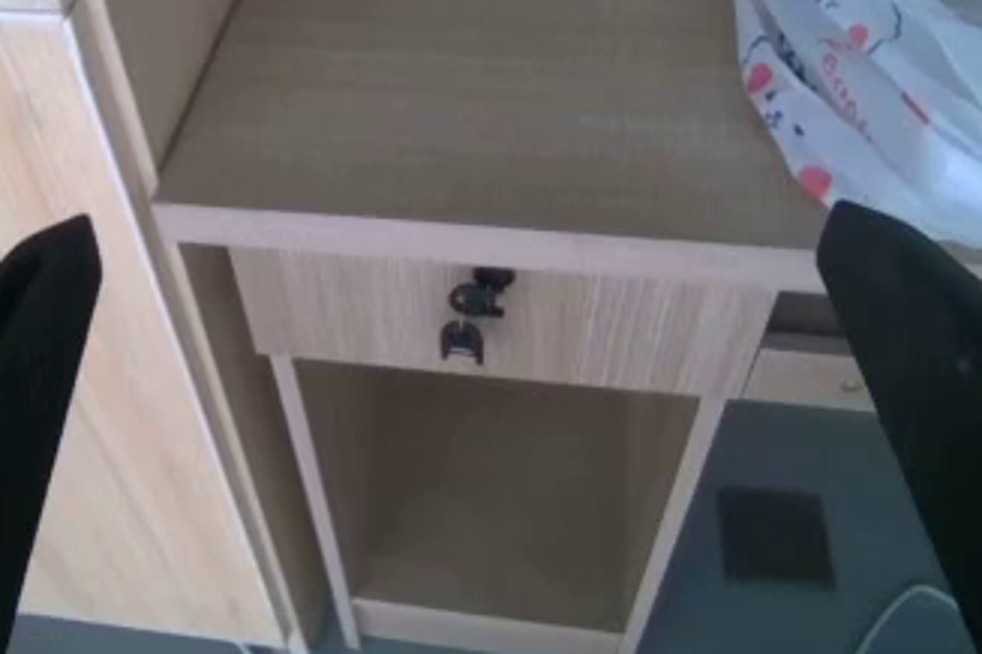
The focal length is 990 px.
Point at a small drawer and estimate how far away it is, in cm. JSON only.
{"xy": [593, 331], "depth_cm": 49.3}
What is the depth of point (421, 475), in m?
0.929
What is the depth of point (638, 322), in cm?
48.3
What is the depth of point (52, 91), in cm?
40.8
